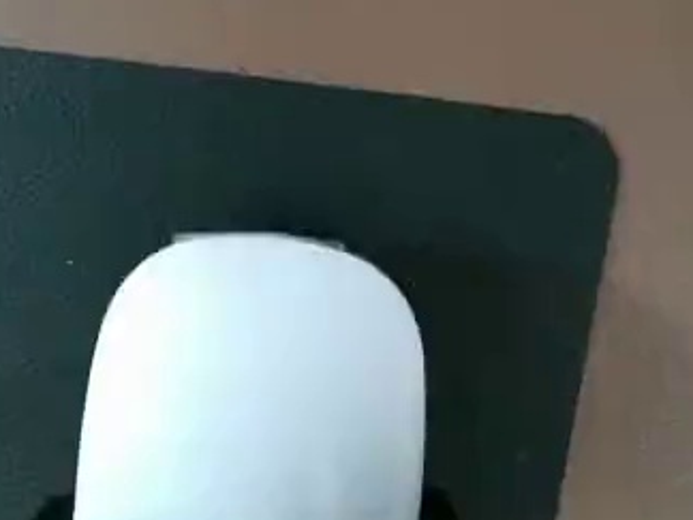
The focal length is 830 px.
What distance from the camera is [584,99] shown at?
0.160m

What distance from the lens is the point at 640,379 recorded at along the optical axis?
169 millimetres

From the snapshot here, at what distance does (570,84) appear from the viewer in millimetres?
159

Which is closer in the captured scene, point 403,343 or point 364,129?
point 403,343

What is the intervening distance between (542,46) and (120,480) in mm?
109

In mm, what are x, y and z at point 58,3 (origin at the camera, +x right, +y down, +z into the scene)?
(-56, -50, 155)

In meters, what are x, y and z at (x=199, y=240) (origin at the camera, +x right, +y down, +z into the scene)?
(-0.024, -0.003, 0.135)

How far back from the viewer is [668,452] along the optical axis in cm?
17.1

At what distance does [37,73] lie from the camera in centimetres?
15.7

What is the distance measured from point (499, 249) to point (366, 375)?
0.146ft

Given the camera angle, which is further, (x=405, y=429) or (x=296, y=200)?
(x=296, y=200)

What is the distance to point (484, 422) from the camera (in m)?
0.169

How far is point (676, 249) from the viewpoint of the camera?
0.540 ft

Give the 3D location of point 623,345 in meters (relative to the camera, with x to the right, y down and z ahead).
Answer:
(0.055, 0.017, 0.168)

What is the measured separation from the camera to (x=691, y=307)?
0.167 m

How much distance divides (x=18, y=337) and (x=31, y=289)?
0.034ft

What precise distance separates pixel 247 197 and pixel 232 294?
3.3 cm

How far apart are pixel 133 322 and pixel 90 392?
14mm

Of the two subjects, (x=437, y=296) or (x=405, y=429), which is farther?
(x=437, y=296)

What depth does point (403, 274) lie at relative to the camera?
164 millimetres
